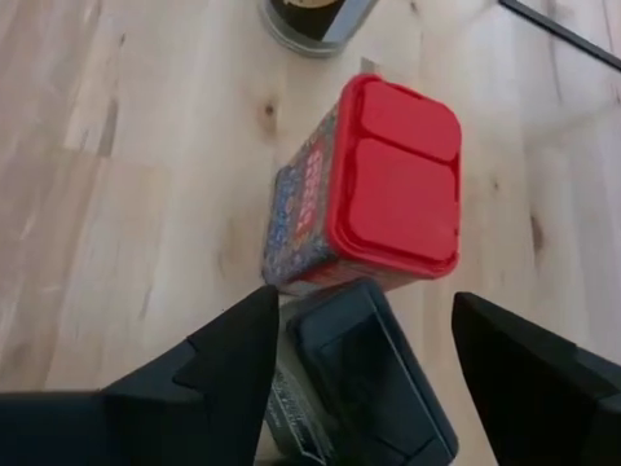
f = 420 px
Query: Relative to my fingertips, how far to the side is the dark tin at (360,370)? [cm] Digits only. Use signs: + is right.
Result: -0.2
